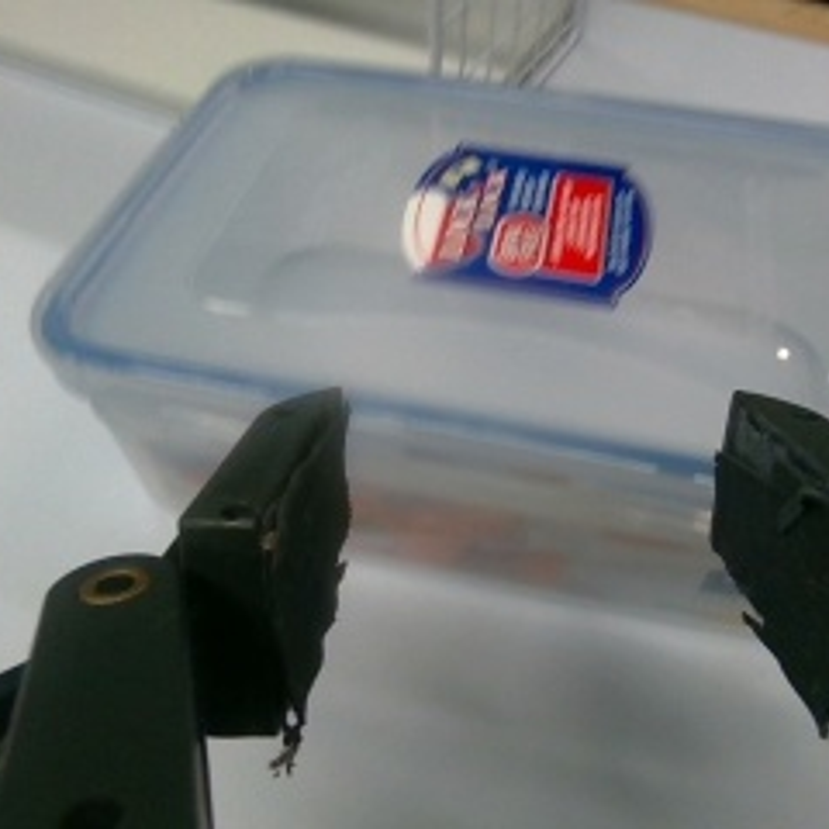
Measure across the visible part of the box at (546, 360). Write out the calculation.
Real size ≈ 12.9 cm
Edge pixels: (519, 581), (580, 98)
Size in pixels = √((580 − 519)² + (581 − 98)²) = 487 px
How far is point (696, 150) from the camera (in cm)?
19.3
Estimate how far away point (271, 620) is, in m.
0.071
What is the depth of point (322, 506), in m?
0.087
